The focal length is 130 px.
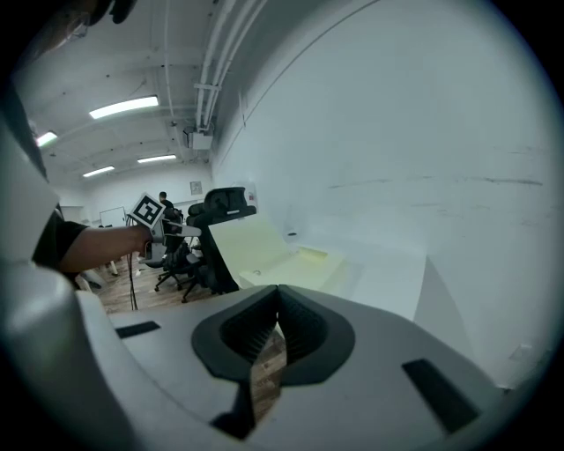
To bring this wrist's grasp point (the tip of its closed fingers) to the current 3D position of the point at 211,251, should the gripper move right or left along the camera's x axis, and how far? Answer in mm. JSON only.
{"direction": "left", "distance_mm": 504}

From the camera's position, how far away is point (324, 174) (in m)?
0.779

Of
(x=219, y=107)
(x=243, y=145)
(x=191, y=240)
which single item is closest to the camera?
(x=191, y=240)

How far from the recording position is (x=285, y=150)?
3.419 ft

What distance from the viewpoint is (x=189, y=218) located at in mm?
1759

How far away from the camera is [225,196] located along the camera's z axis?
0.865 m

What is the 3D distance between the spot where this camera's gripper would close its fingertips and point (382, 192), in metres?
0.656

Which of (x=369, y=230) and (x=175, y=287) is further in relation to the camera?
(x=175, y=287)

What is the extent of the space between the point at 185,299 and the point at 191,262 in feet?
2.654

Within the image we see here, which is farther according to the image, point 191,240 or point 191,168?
point 191,168

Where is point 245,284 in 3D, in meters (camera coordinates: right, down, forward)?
(-0.120, 0.203, 0.399)

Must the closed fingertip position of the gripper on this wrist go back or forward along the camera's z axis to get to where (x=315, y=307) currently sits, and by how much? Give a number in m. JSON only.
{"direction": "back", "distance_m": 0.041}

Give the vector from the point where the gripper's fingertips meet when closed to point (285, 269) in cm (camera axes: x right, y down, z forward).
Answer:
(1.6, 13.1, 38.9)

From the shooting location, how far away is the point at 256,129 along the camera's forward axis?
138.6cm

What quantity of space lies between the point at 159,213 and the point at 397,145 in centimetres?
87.2

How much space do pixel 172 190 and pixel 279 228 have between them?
4.969m

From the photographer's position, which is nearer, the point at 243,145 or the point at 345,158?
the point at 345,158

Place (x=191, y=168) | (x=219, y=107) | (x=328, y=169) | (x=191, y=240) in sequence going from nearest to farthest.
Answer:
(x=328, y=169)
(x=191, y=240)
(x=219, y=107)
(x=191, y=168)

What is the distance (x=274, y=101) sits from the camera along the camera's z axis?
3.305 ft

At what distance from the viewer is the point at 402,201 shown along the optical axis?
0.455 m

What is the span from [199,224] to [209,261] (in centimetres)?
30.7

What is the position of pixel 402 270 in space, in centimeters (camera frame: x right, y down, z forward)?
(41.1, 16.7, 35.1)

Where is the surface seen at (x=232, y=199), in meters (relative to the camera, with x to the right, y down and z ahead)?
(-0.358, -0.163, 0.904)

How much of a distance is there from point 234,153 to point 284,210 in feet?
5.498

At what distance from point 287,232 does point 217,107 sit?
11.964 ft

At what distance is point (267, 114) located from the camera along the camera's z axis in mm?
1139

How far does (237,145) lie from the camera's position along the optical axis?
6.472 ft
